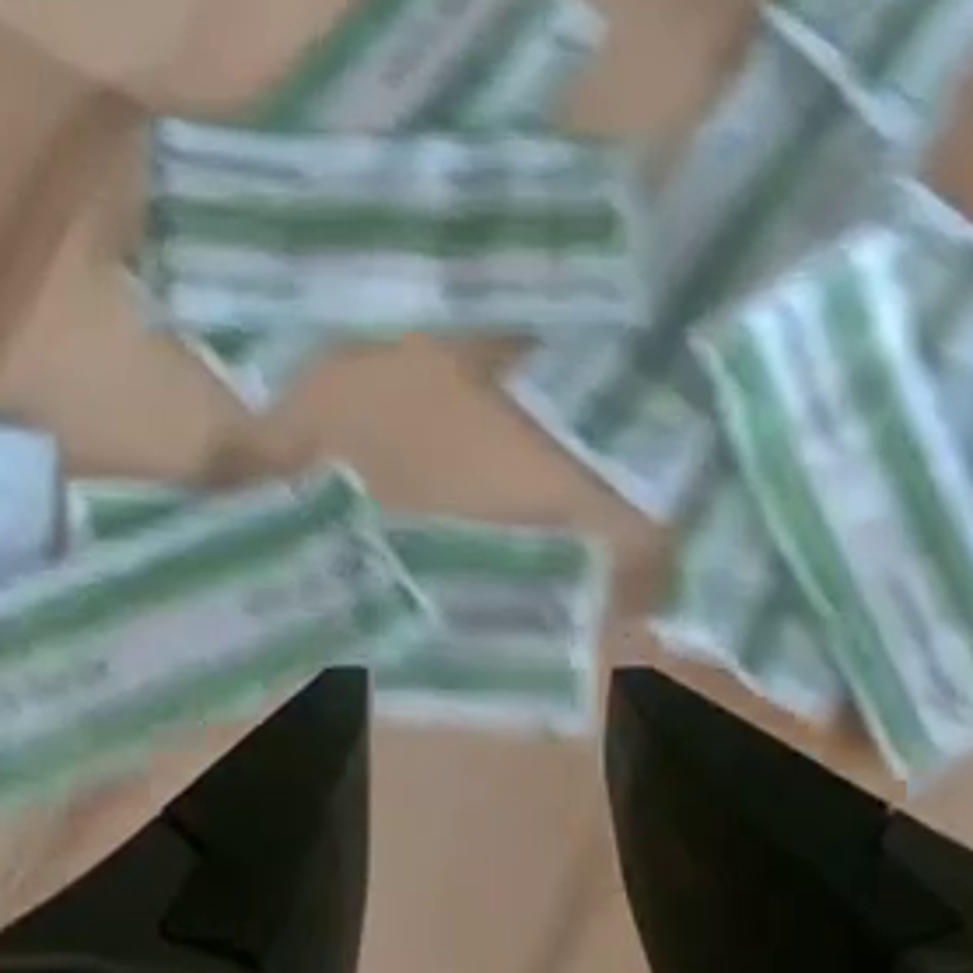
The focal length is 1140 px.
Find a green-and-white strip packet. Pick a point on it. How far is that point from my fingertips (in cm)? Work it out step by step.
Where the fingertips would meet: at (502, 710), depth ≈ 10.9 cm
Green-and-white strip packet: at (138, 642), depth ≈ 18.3 cm
Ahead = object depth - fingertip depth = 18.3 - 10.9 = 7.4 cm
Right of the fingertips ≈ -5.2 cm
Down from the fingertips ≈ 0.2 cm
Distance = √(ahead² + right² + down²) = √(7.4² + (-5.2)² + 0.2²) = 9.0 cm
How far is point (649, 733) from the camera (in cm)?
8.9
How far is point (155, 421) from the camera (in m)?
0.183
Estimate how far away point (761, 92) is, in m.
0.188
